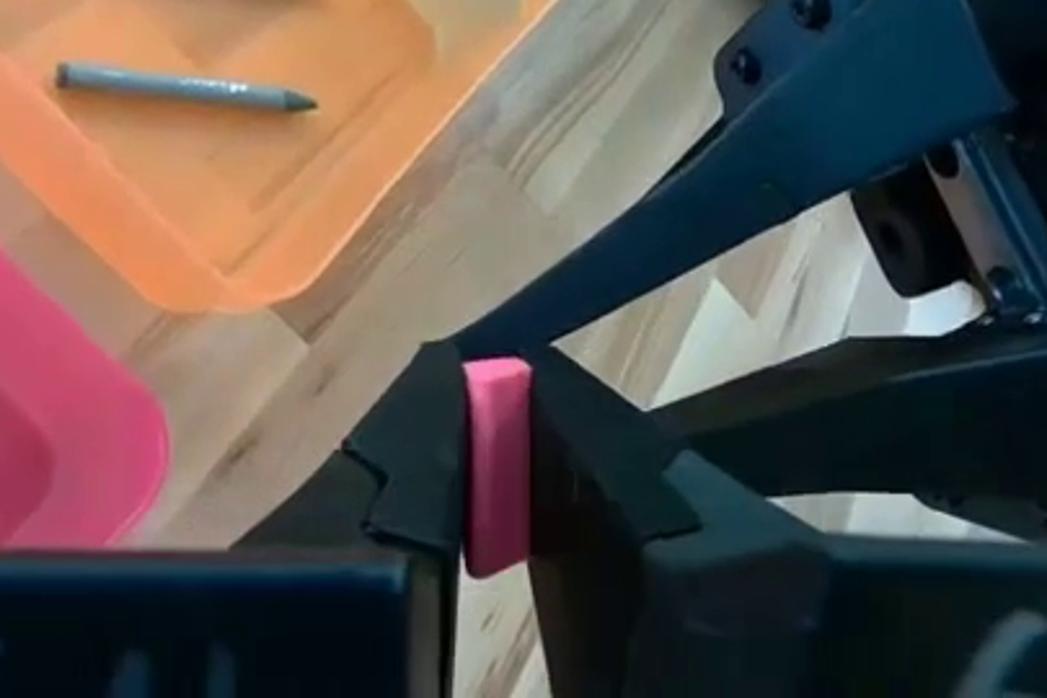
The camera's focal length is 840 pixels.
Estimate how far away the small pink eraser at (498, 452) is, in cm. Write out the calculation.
Real size: about 2.2 cm
Opposite edges: (498, 360), (498, 572)
Apparent size = 572 - 360 = 212 px
Depth = focal length * real size / apparent size = 840 * 2.2 / 212 = 8.7 cm
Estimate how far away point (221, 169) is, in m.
0.279
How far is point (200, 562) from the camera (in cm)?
3.5
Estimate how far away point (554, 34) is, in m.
0.388
